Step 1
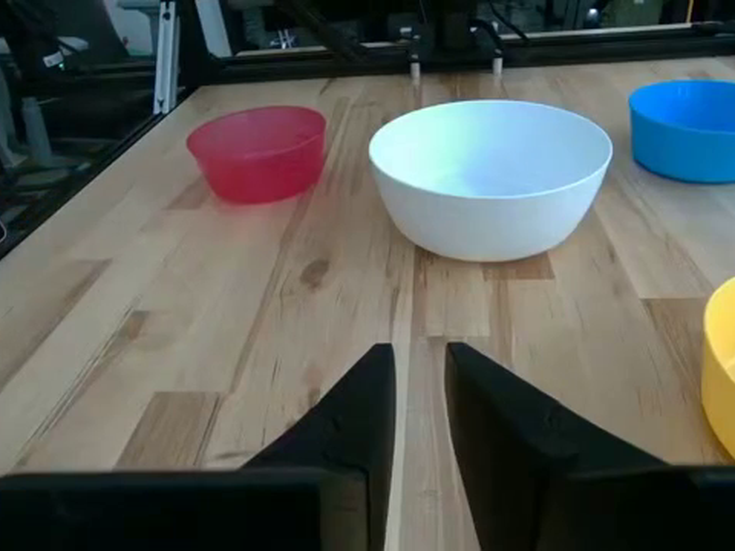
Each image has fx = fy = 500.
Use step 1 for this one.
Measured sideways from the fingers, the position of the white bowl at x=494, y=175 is 3.4 inches right.
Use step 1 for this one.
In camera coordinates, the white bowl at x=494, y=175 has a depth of 15.9 inches.
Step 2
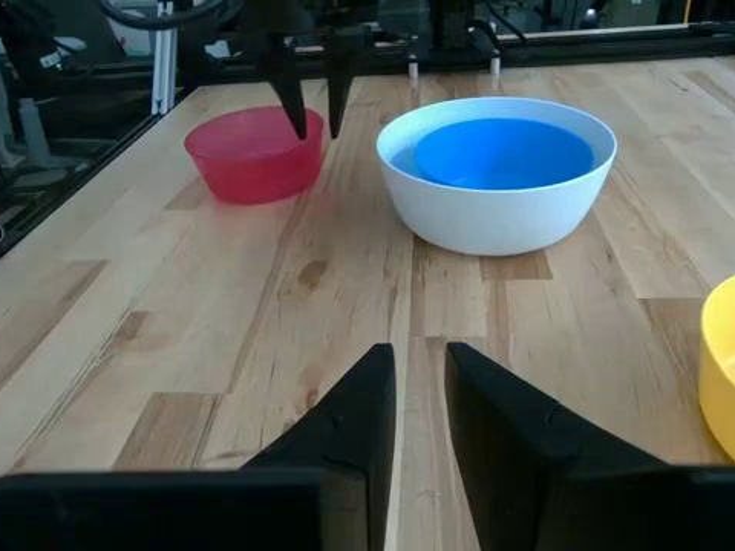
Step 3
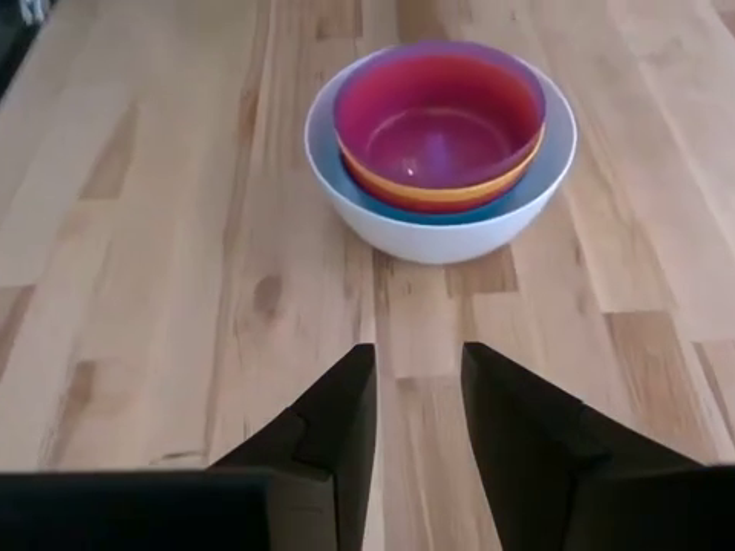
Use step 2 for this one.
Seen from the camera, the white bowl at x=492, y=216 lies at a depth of 11.7 inches.
